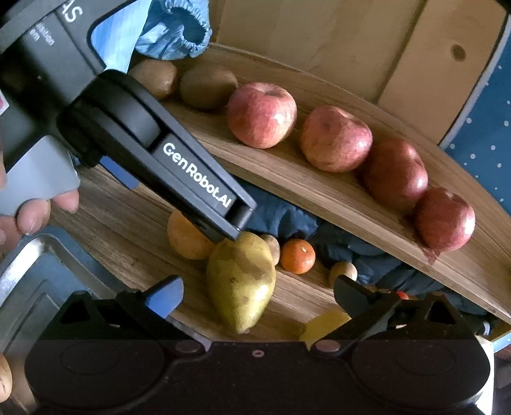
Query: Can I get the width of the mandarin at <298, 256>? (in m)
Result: My estimate is 0.03 meters.
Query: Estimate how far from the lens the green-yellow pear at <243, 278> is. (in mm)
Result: Around 153 millimeters.
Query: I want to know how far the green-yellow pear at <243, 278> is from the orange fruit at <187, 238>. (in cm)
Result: I get 6 centimeters.
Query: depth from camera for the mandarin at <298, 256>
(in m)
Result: Close to 0.21 meters.
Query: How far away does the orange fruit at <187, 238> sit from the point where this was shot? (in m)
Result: It's about 0.18 meters away.
